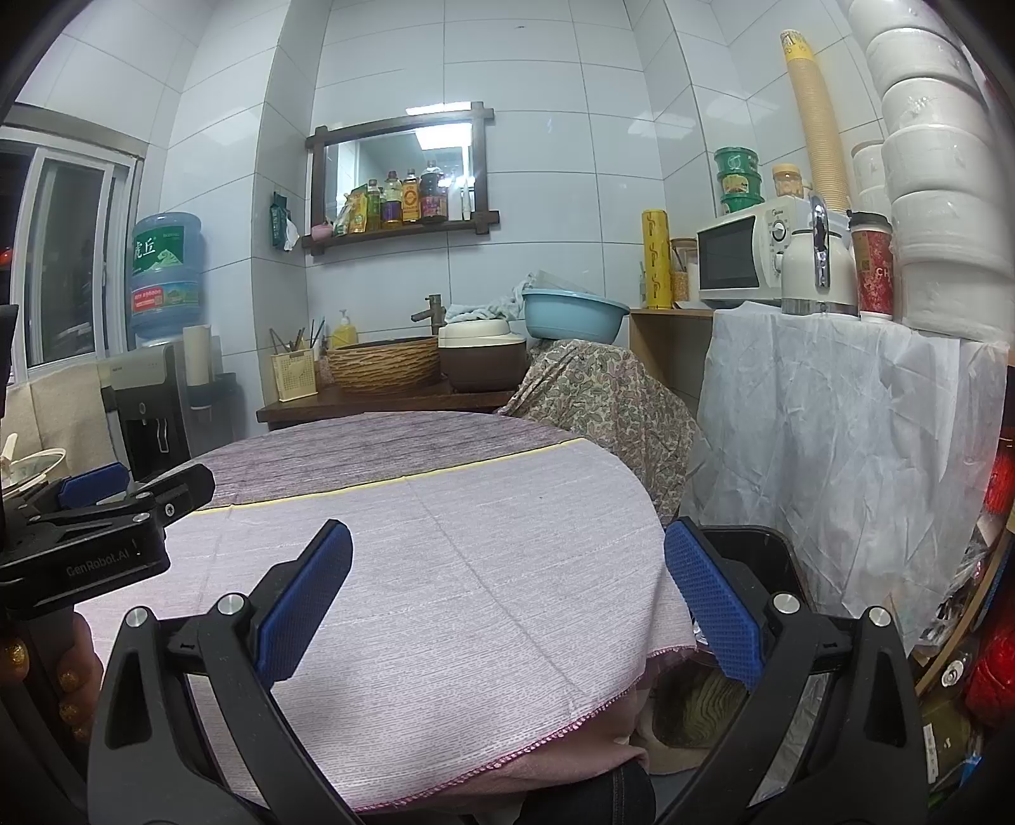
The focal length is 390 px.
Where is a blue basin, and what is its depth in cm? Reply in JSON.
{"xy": [555, 313], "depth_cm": 109.2}
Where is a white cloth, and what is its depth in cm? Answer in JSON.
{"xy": [509, 594], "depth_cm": 27.8}
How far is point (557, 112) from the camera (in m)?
1.243
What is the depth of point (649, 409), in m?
1.062
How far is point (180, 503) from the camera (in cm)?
11.3
